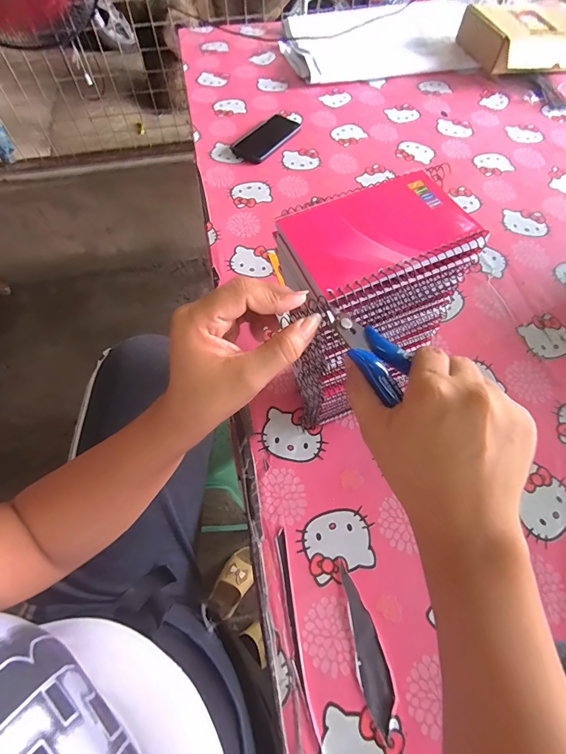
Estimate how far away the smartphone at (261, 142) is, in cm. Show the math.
Opposite edges: (239, 159), (289, 119)
Physical size across the line of sight ≈ 14.1 cm
Apparent size = √((289 - 239)² + (159 - 119)²) = 64 px
Focal length ≈ 360 px
Distance from the camera = focal length × physical size / apparent size = 360 × 14.1 / 64 = 79.3 cm
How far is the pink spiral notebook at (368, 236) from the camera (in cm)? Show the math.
Opposite edges: (283, 278), (461, 208)
Physical size across the line of sight ≈ 13.8 cm
Apparent size = √((461 - 283)² + (278 - 208)²) = 191 px
Distance from the camera = focal length × physical size / apparent size = 360 × 13.8 / 191 = 26.0 cm
